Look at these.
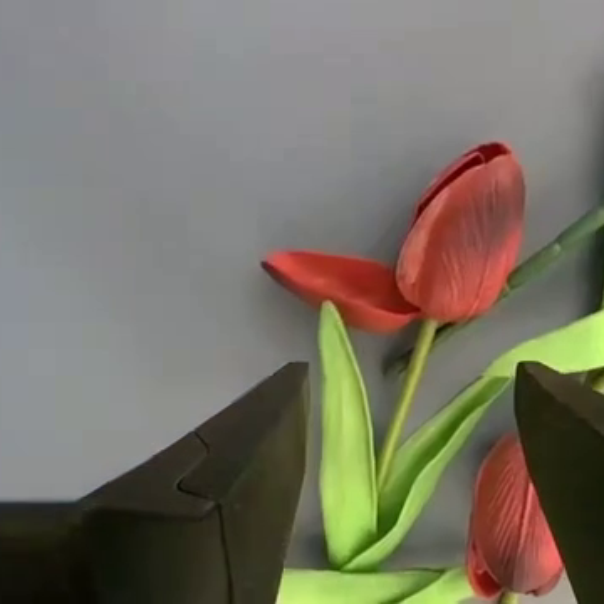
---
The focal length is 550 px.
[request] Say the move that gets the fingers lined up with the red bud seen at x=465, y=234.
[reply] 12mm to the right, then 22mm up
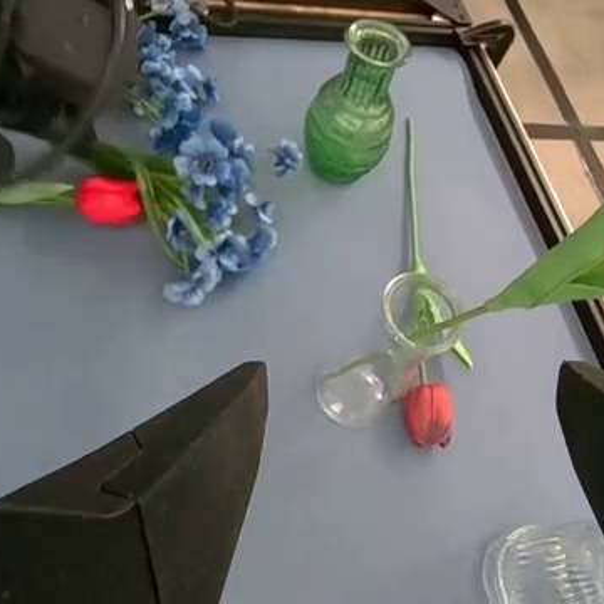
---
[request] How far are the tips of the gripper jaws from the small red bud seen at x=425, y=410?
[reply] 290mm
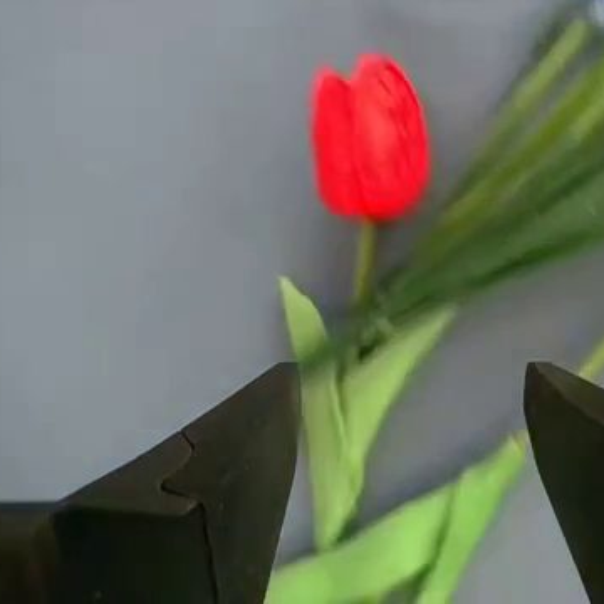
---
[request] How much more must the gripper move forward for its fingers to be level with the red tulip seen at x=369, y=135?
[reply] 67mm
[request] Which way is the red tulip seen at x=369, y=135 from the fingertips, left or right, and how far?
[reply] 12mm to the left
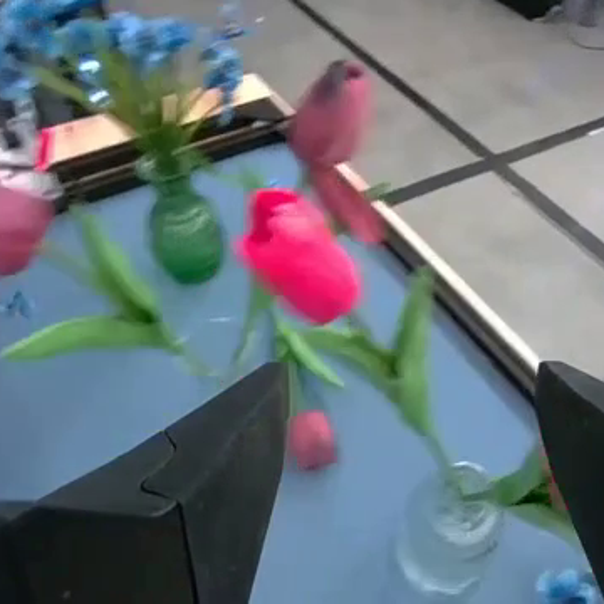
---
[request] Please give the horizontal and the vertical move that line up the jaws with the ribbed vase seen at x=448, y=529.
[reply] 32mm to the right, then 182mm down
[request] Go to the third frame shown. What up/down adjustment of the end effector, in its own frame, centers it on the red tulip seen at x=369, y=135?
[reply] 44mm up
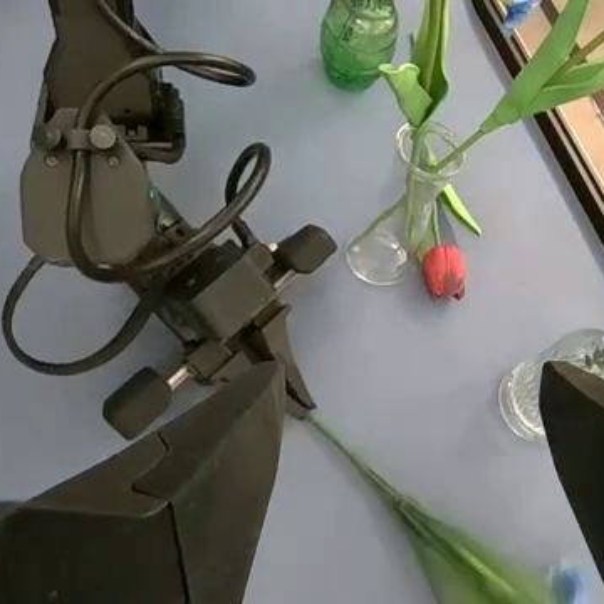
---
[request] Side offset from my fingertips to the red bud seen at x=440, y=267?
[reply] 41mm to the right
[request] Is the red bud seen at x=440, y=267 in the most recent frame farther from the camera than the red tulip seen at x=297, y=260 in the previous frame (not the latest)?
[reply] yes
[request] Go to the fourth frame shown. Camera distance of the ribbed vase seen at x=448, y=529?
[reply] 317mm
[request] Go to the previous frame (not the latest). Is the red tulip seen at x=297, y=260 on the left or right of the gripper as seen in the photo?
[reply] left
